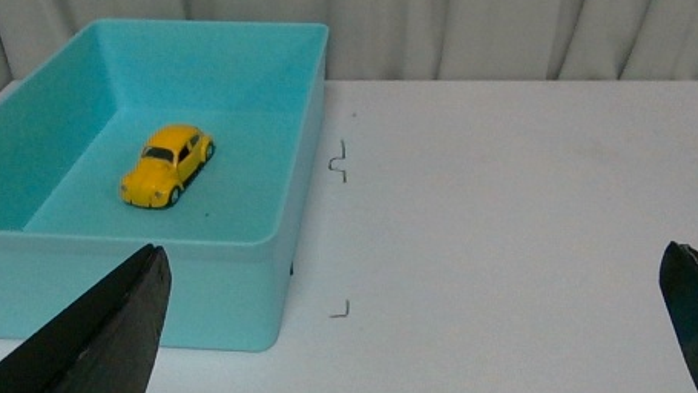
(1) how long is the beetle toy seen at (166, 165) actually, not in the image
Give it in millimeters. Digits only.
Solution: 80
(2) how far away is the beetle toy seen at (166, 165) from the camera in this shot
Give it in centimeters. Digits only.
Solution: 49.6
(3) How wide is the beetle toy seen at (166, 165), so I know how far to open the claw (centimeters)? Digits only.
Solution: 4.4
